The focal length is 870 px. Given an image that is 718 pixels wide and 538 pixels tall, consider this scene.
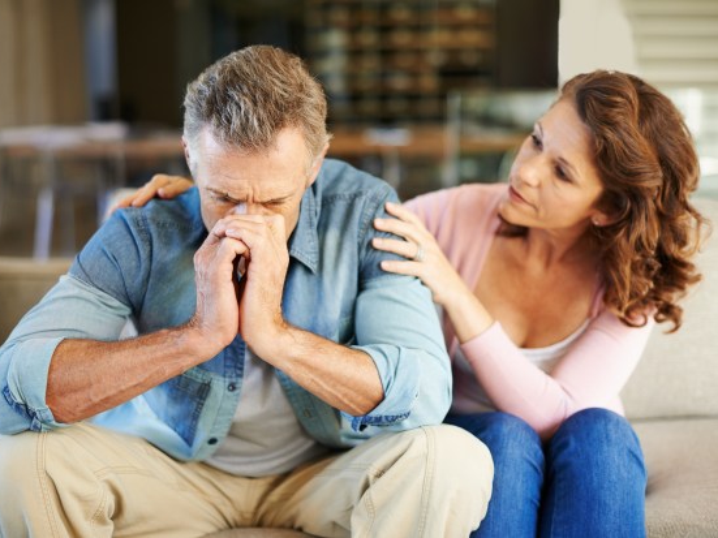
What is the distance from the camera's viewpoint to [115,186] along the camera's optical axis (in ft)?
22.3

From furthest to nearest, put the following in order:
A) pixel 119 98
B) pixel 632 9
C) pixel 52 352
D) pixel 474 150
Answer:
pixel 119 98 > pixel 474 150 > pixel 632 9 > pixel 52 352

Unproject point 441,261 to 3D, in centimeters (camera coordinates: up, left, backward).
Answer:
(1, -14, -153)

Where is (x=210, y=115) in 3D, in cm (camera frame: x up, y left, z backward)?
(23, 23, -132)

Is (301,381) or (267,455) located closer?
(301,381)

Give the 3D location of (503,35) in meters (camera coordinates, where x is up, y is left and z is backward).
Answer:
(2.34, -1.45, -8.74)

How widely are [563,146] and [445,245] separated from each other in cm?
32

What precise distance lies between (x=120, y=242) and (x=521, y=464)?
29.8 inches

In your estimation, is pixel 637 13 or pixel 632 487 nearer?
pixel 632 487

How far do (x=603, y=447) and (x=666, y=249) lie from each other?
1.46ft

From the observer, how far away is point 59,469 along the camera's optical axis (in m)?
1.24

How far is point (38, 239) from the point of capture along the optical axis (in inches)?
247

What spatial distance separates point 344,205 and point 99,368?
20.2 inches

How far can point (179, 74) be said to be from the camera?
398 inches

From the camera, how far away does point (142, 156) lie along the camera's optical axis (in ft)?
23.6

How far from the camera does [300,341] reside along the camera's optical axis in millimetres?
1303

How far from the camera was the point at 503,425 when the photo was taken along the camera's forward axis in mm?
1493

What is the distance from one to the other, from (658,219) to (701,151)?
1.27 m

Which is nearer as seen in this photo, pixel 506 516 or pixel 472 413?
pixel 506 516

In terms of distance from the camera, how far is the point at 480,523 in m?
1.36

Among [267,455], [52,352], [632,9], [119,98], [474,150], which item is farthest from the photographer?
[119,98]

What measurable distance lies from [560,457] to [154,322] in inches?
28.4

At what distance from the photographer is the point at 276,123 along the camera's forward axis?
1311mm
